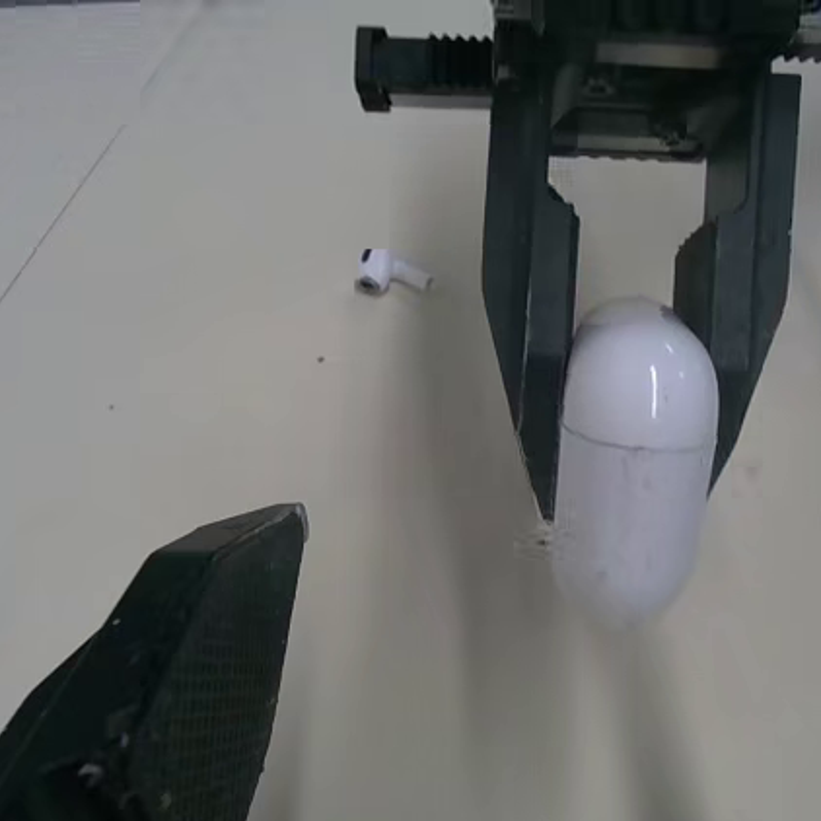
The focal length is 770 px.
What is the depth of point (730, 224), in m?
0.121
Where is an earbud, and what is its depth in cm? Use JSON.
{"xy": [382, 267], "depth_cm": 27.7}
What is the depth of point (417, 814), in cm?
15.9
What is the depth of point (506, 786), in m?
0.163
